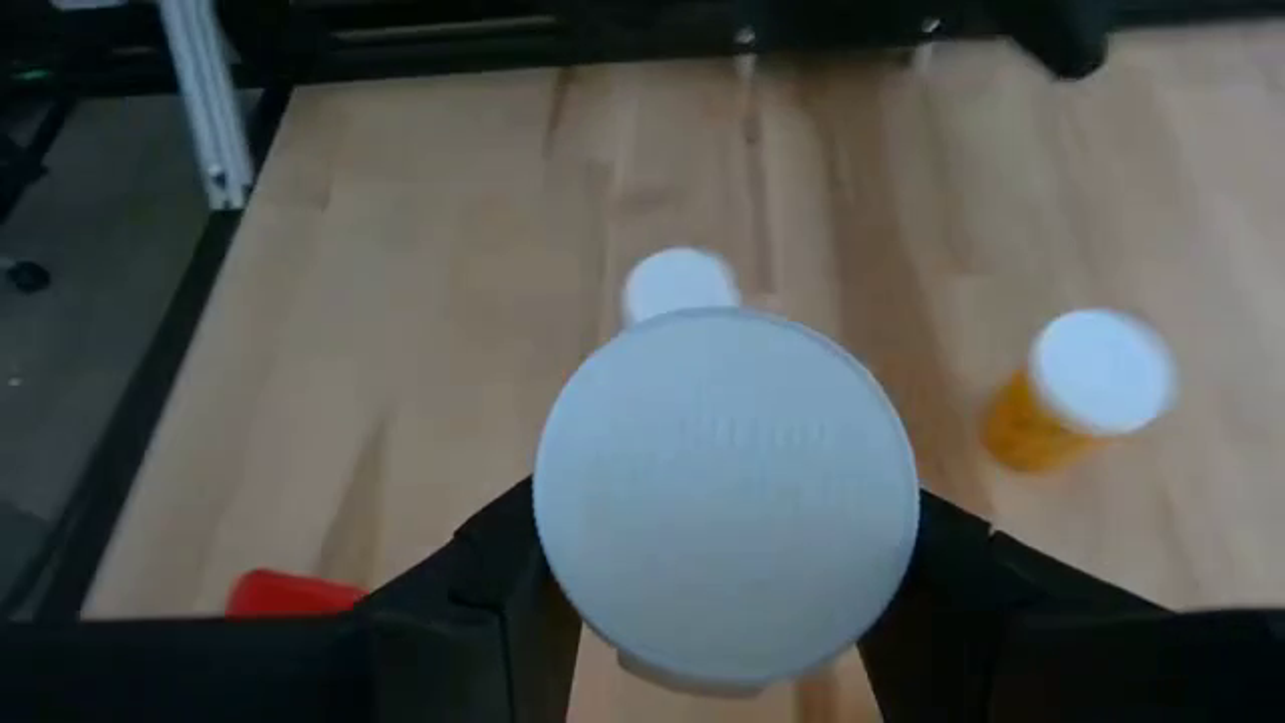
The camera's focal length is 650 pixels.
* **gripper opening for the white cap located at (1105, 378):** 1.9 inches.
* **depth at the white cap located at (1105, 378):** 8.9 inches.
